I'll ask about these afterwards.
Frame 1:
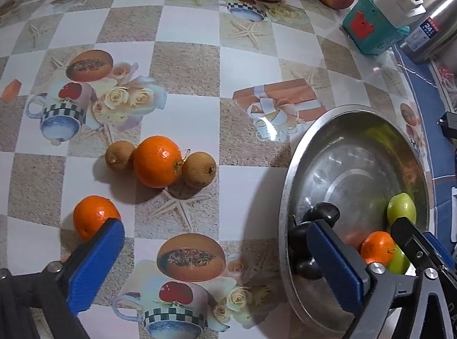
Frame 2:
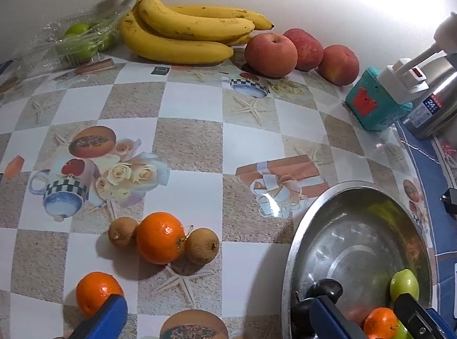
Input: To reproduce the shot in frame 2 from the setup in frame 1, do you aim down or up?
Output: up
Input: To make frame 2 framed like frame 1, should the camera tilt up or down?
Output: down
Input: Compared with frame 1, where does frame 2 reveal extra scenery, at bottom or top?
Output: top
